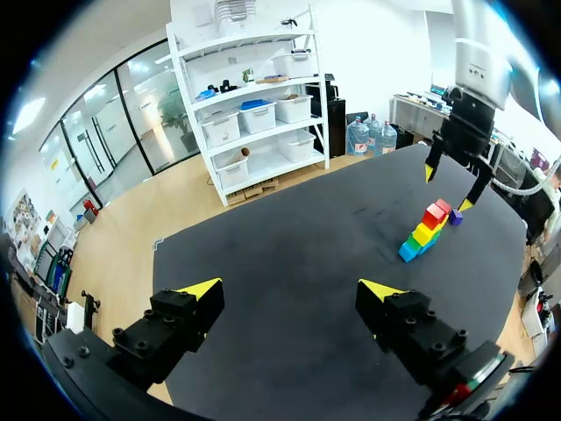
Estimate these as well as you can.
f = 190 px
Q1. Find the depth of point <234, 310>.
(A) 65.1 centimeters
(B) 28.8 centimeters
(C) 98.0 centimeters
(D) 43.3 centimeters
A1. (B)

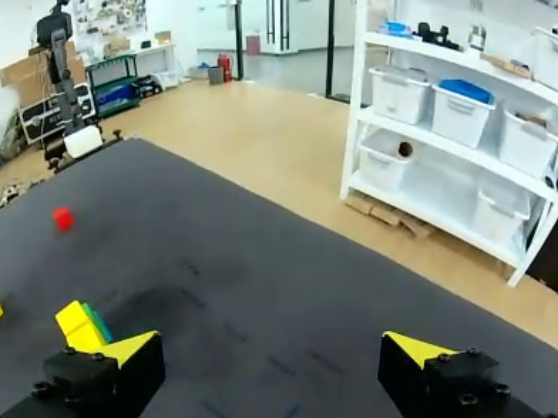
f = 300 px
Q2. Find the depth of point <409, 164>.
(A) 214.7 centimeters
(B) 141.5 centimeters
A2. (B)

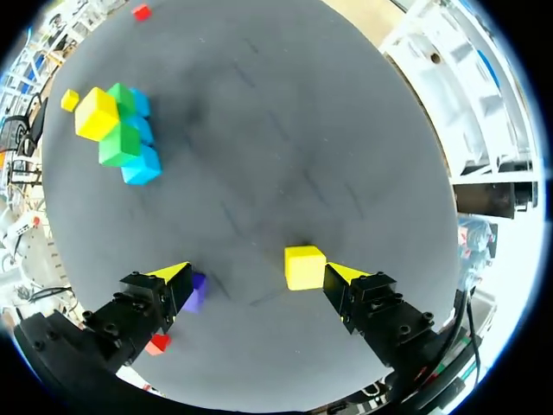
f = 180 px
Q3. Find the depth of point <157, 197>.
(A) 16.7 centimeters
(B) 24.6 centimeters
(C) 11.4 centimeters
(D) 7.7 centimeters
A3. (A)

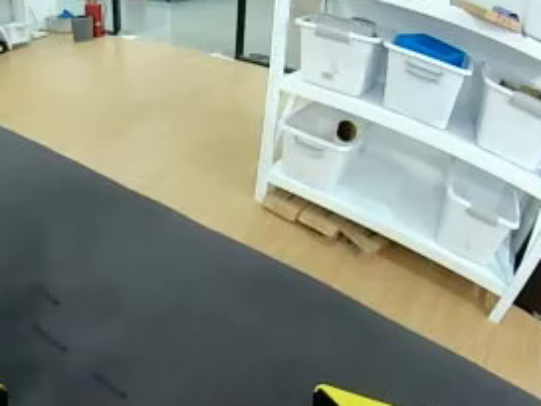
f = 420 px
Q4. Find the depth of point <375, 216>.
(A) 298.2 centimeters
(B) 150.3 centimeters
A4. (B)

